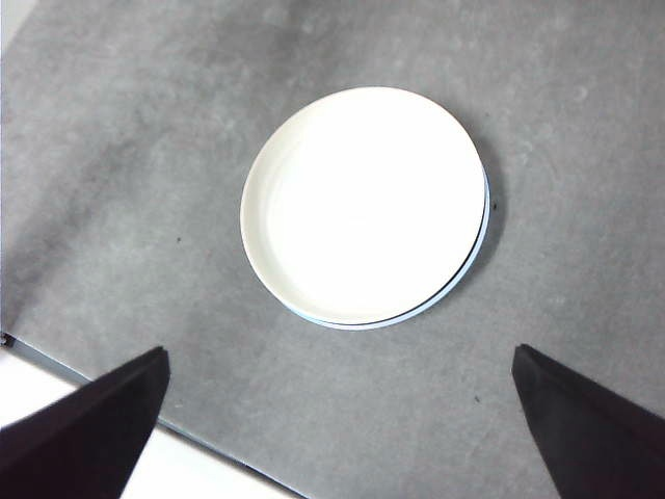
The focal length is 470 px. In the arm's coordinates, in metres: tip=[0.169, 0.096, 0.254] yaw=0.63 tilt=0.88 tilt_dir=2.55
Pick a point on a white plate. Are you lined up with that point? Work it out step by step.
White plate: pixel (364, 210)
Where the gripper would land if lowered straight down: (472, 428)
Offset right in the picture: about -0.069 m
Offset up in the picture: about 0.175 m
Picture right, in the arm's axes = (cos(yaw), sin(yaw)) = (cos(0.63), sin(0.63)) = (0.808, 0.589)
Picture up, in the arm's axes = (-sin(yaw), cos(yaw)) = (-0.589, 0.808)
Move = offset right * picture right + offset up * picture up = -0.069 * (0.808, 0.589) + 0.175 * (-0.589, 0.808) = (-0.159, 0.101) m
Target = tip + move = (0.169, 0.096) + (-0.159, 0.101) = (0.010, 0.197) m
Distance to move = sqrt((-0.159)^2 + 0.101^2) = 0.188 m
Lined up (within 0.02 m)? 0.188 >= 0.02, so no
